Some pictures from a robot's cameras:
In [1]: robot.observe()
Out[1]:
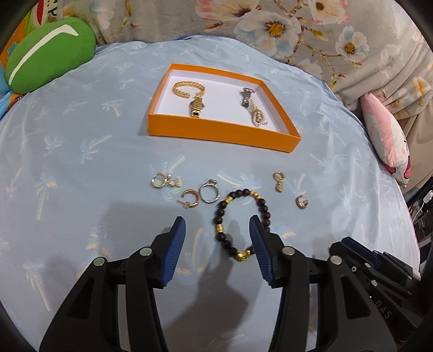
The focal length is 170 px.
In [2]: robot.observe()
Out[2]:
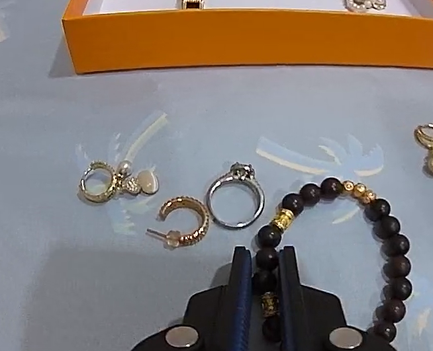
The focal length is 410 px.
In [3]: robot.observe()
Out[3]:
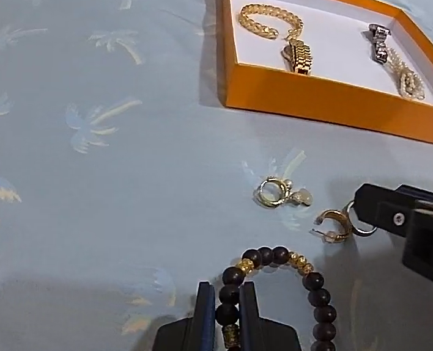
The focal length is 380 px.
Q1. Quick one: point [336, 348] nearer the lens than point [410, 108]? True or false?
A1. True.

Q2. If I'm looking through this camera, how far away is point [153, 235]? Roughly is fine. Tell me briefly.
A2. Its depth is about 16 cm.

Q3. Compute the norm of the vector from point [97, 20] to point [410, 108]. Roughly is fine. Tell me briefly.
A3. I'd say 25 cm.

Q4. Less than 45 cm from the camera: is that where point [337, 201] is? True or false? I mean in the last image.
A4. True.

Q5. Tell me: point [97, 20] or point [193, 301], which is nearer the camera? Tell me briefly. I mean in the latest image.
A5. Point [193, 301] sits closer.

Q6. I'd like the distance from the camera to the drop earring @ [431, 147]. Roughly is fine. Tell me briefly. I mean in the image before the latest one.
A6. 16 cm.

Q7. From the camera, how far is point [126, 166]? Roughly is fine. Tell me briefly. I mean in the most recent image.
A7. 19 cm, roughly.

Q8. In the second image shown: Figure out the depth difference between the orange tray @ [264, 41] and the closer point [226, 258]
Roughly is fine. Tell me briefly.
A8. Around 4 cm deeper.

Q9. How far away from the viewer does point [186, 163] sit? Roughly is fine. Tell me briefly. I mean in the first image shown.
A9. I'd estimate 18 cm.

